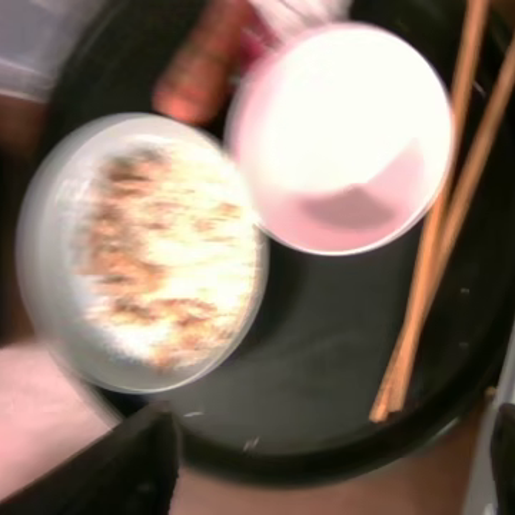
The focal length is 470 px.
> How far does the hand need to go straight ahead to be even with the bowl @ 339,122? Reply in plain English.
22.9cm.
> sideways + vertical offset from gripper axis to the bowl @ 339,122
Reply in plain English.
0.6cm to the right and 2.6cm up.
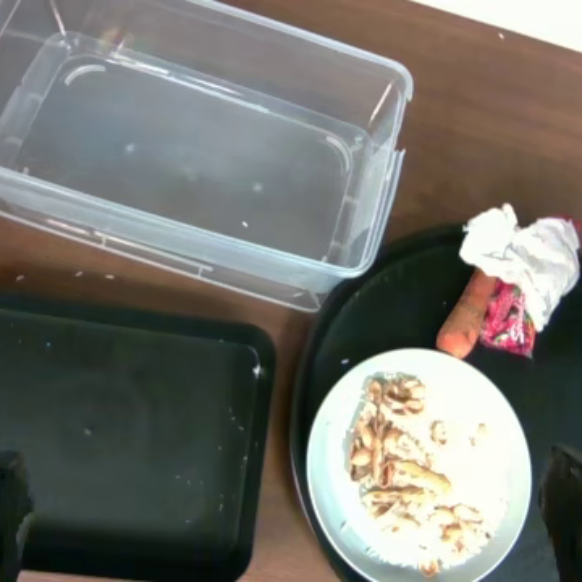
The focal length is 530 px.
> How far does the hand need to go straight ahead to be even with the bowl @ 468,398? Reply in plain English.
29.3cm.
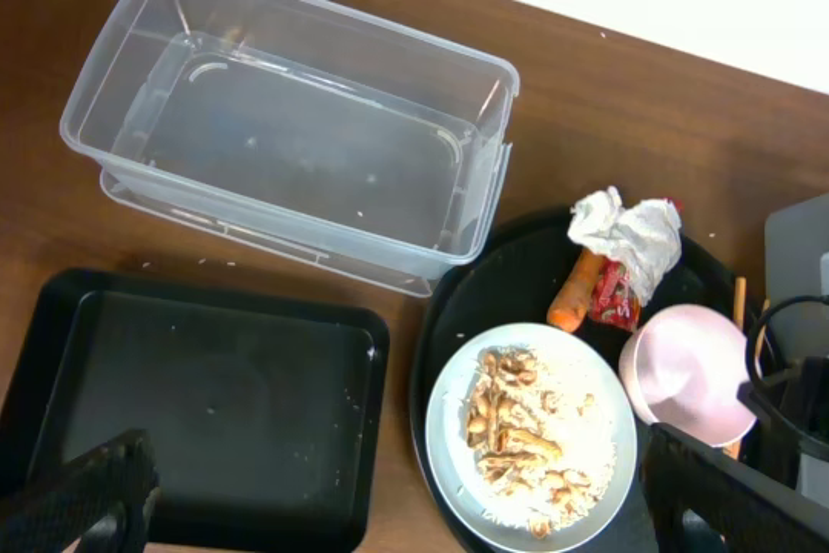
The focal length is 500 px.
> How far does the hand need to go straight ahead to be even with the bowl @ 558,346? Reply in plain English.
30.6cm.
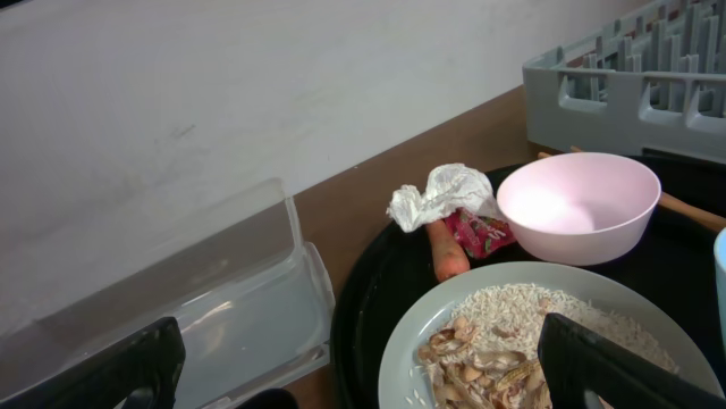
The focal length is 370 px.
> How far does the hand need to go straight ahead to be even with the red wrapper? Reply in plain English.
24.2cm.
